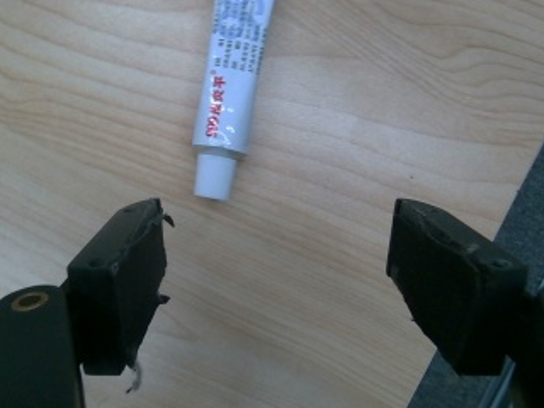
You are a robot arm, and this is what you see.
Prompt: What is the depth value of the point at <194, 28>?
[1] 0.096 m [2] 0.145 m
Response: [2]

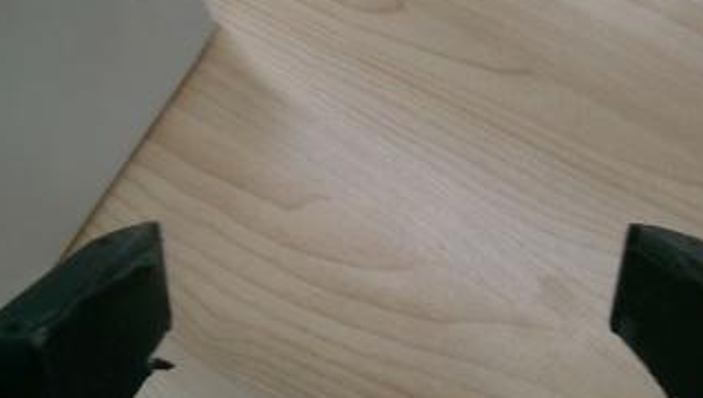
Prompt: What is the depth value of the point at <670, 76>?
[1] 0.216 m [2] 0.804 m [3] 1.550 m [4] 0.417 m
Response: [1]

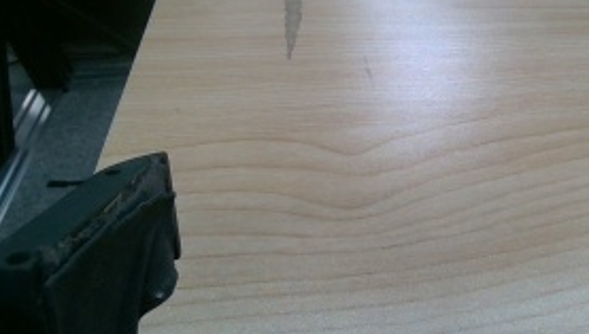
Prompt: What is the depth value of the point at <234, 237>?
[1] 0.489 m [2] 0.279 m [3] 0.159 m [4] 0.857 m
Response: [3]

